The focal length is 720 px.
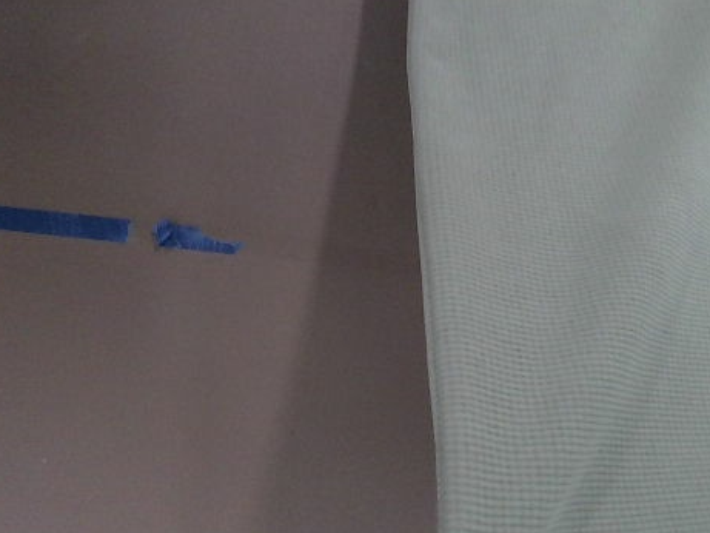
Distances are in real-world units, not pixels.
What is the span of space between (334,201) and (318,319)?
51 millimetres

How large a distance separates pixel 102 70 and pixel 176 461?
16.6cm

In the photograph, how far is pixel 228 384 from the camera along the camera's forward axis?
310 millimetres

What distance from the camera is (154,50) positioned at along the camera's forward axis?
12.06 inches

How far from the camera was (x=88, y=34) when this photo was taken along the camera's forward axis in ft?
1.00

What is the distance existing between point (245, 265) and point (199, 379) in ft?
0.17

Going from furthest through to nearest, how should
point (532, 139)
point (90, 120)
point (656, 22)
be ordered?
point (90, 120)
point (656, 22)
point (532, 139)

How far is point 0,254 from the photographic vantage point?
0.994ft

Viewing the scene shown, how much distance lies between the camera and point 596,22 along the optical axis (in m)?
0.28

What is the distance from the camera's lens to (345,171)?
1.006 ft

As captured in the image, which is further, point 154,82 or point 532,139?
point 154,82

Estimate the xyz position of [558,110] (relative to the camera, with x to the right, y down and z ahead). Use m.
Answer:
(0.077, -0.059, 0.270)

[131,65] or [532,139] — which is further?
[131,65]

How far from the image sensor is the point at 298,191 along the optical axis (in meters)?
0.31

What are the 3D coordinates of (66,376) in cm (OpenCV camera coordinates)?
(-12.0, 4.6, 30.6)

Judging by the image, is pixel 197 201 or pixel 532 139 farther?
pixel 197 201

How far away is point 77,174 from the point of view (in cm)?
30.6

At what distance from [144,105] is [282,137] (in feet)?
0.19

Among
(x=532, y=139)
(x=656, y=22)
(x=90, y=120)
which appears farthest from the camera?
(x=90, y=120)

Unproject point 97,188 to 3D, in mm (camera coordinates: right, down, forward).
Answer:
(-106, -32, 307)

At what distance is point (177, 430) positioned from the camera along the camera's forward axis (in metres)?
0.31

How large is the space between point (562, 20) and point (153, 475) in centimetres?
25.2

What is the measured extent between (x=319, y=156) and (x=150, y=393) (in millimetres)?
124
